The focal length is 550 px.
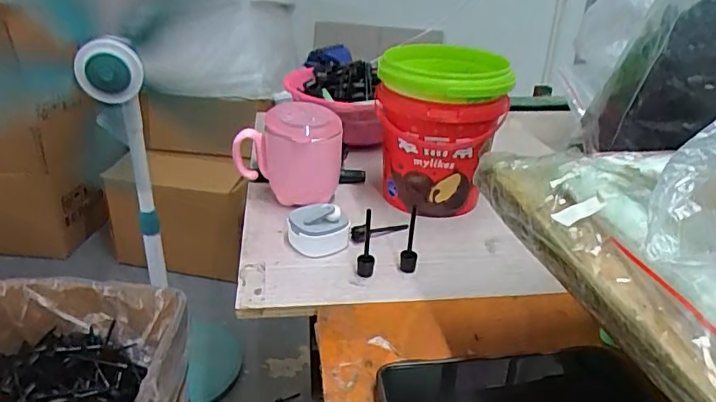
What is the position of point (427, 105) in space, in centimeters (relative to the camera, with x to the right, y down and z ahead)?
(6.5, -9.0, 51.1)

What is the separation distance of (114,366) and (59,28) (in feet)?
1.848

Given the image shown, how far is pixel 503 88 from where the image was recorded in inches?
20.51

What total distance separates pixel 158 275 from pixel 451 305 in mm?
923

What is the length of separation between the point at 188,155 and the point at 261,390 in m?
0.777

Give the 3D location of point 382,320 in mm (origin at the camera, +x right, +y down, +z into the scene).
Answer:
(19, 93, 426)

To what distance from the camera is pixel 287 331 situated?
1.383 m

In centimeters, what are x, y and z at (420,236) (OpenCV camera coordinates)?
(6.1, 3.4, 53.1)

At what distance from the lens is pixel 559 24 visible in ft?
5.602

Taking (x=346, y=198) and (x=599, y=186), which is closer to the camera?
(x=599, y=186)

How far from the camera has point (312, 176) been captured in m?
0.571

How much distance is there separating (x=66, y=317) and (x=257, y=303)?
2.020 ft

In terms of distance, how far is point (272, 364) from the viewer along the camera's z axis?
1365mm

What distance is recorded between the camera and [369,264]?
0.476 metres

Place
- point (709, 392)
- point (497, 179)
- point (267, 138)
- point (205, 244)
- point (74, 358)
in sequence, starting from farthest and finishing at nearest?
point (205, 244) → point (74, 358) → point (267, 138) → point (497, 179) → point (709, 392)

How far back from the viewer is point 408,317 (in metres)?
0.429

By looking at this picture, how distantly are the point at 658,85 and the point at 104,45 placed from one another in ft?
2.676

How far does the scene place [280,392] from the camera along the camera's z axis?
4.186 feet

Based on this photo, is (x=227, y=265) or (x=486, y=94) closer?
(x=486, y=94)

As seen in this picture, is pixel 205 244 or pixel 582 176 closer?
pixel 582 176

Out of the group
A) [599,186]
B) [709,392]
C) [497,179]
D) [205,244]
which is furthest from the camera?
[205,244]

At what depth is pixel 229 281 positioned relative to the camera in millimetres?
1684

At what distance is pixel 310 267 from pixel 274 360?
3.158 feet
